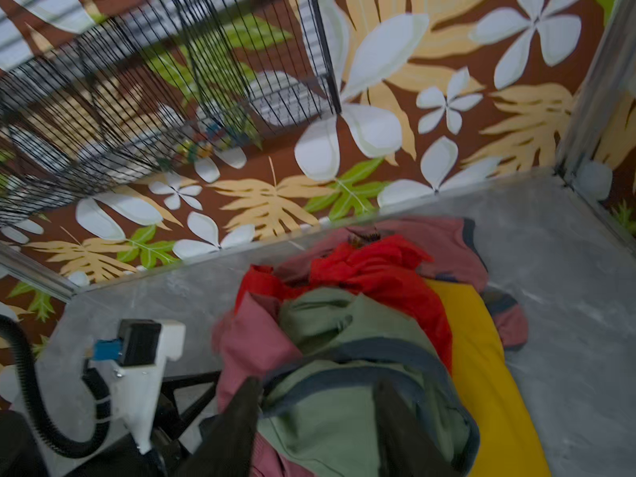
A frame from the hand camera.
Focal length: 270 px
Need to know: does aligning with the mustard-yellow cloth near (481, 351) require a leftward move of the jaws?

no

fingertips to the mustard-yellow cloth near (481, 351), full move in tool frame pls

20.0 cm right, 16.5 cm down, 16.0 cm forward

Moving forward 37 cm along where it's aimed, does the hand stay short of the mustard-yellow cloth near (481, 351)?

no

